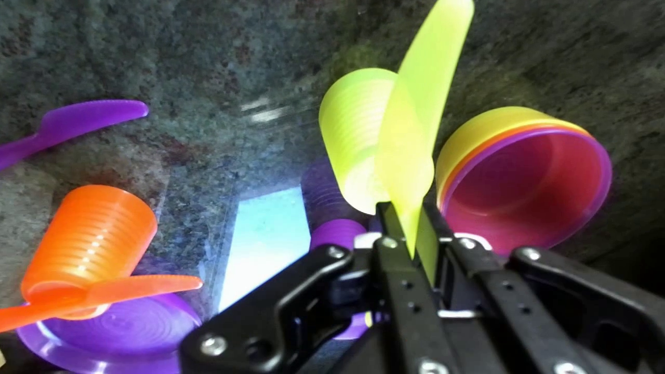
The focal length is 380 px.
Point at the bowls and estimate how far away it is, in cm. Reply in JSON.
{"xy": [524, 177], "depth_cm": 32.0}
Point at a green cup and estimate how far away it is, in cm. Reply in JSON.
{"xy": [353, 124], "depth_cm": 22.9}
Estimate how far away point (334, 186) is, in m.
0.331
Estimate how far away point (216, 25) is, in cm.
24.2
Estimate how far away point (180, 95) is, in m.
0.269
